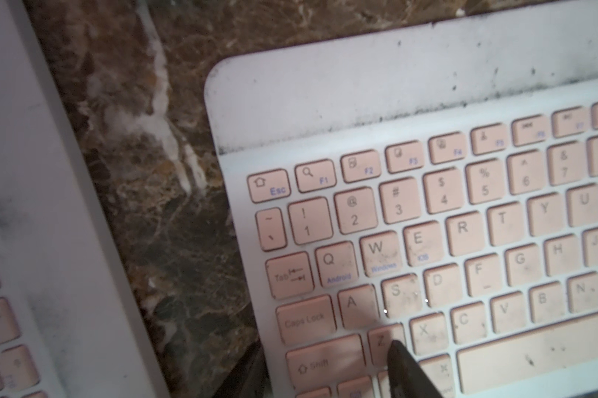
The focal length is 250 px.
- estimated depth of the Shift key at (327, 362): 9 cm
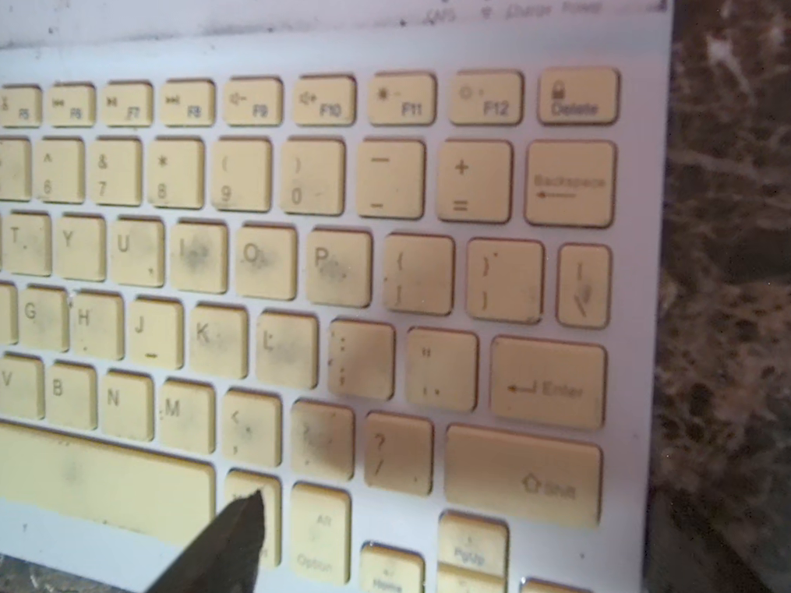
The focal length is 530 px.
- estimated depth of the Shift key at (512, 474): 10 cm
